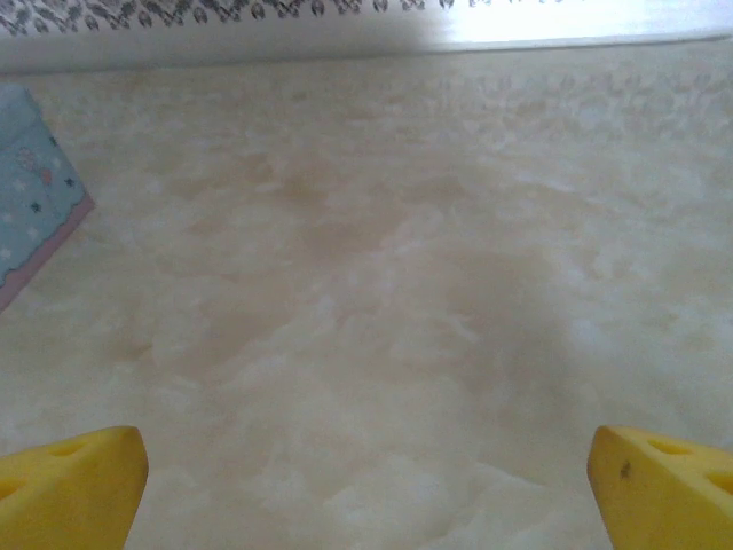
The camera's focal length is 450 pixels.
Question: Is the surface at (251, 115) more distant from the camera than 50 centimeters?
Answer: No.

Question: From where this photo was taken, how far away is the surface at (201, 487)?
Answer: ~16 centimeters.

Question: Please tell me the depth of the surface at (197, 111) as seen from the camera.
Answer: ~38 centimeters.

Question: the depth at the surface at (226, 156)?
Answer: ~32 centimeters.

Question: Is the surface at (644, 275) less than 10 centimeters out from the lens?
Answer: No.

